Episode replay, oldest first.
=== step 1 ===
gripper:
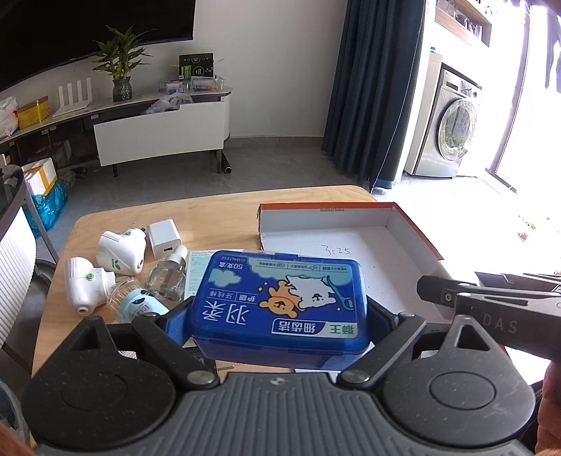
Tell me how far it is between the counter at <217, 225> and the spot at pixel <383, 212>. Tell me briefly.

I'd say 9.7 in.

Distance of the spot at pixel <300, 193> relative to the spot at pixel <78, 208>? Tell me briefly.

roughly 44.4 in

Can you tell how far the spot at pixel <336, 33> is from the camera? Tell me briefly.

Maybe 46.2 in.

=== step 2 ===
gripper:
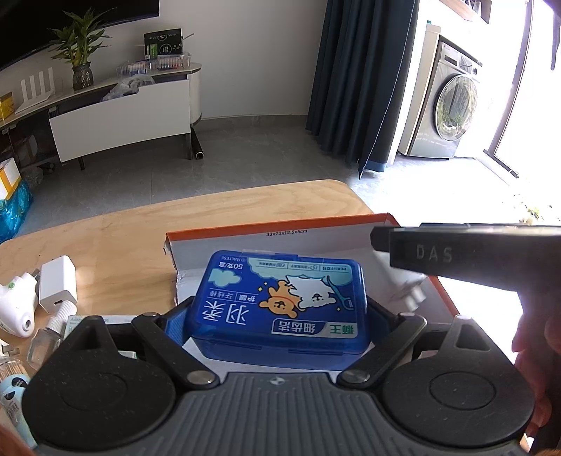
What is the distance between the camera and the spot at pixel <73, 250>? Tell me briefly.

I'd estimate 9.5 in.

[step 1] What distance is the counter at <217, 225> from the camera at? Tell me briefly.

The depth is 14.8 in.

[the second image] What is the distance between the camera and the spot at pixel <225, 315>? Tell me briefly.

Approximately 4.4 in.

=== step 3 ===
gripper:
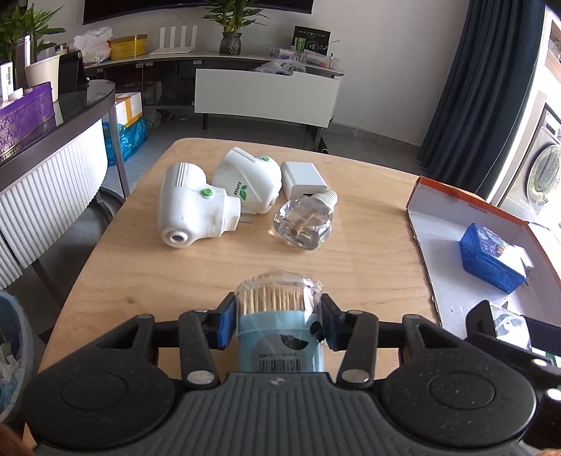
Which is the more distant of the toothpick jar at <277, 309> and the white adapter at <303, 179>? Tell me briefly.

I think the white adapter.

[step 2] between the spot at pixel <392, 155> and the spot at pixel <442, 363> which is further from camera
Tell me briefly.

It's the spot at pixel <392, 155>.

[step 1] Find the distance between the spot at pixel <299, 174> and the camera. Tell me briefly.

Maybe 53.9 in.

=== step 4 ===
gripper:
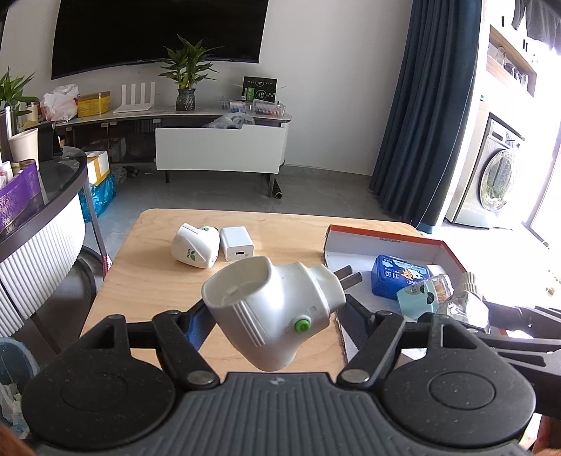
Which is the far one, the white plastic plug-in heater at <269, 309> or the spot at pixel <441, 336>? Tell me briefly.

That's the white plastic plug-in heater at <269, 309>.

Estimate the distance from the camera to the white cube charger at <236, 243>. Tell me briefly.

Approximately 13.9 in.

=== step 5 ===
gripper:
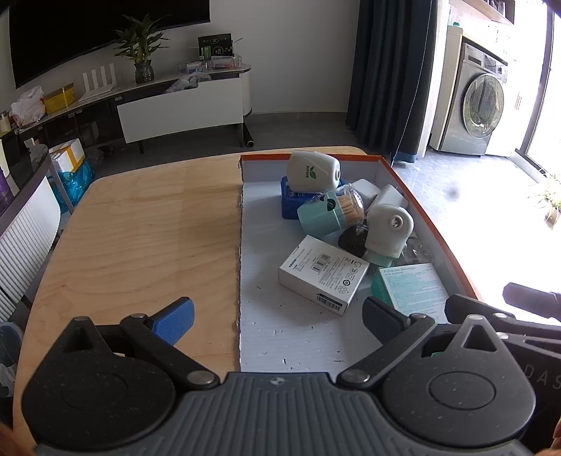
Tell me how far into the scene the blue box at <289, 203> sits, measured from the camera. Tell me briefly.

Estimated at 12.2 in.

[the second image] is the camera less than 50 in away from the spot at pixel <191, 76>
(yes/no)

yes

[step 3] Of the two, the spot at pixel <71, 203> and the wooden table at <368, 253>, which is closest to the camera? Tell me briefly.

The wooden table at <368, 253> is nearer.

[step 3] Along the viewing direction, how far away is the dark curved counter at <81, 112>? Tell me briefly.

About 11.1 in from the camera.

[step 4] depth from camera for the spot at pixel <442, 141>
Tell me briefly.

The depth is 39.5 in.

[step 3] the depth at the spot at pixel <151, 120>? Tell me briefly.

Somewhere near 46.0 in.

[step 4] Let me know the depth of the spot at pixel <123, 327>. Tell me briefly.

Roughly 3.1 in.

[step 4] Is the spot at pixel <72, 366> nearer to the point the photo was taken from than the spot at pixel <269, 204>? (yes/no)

yes

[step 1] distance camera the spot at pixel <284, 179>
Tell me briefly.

The camera is 51.2 in from the spot at pixel <284, 179>.

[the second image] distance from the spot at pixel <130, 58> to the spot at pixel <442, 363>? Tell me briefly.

Around 57.6 in, point to point.

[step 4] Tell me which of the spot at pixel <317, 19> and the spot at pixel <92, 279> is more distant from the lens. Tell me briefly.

It would be the spot at pixel <317, 19>.

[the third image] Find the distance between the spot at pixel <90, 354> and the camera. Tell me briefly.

That's 2.3 in.

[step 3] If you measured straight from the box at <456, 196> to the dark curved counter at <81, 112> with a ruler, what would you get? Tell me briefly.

Straight line: 21.4 in.

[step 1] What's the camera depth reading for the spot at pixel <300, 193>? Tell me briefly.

The camera is 18.2 in from the spot at pixel <300, 193>.

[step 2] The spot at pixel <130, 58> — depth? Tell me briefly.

Depth: 35.3 in.

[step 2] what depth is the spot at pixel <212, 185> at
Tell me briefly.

39.4 in, roughly.

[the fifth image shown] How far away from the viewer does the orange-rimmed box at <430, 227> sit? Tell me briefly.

11.2 in, roughly.

